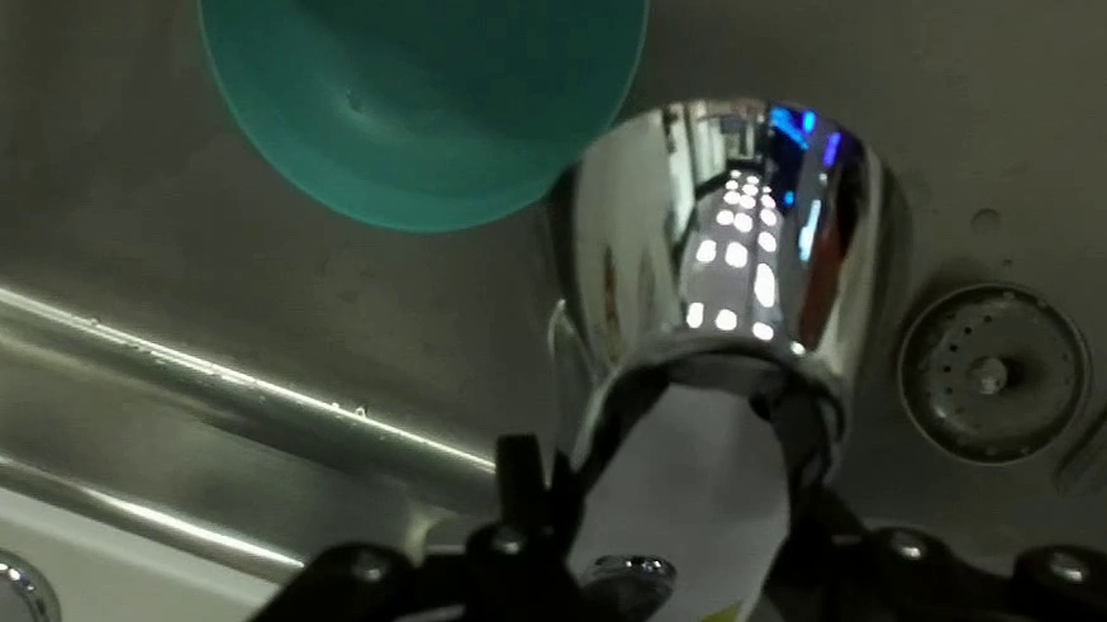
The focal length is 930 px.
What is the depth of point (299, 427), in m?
0.462
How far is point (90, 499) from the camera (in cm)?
35.7
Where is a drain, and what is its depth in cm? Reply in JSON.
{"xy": [992, 352], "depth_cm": 41.6}
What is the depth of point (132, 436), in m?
0.407
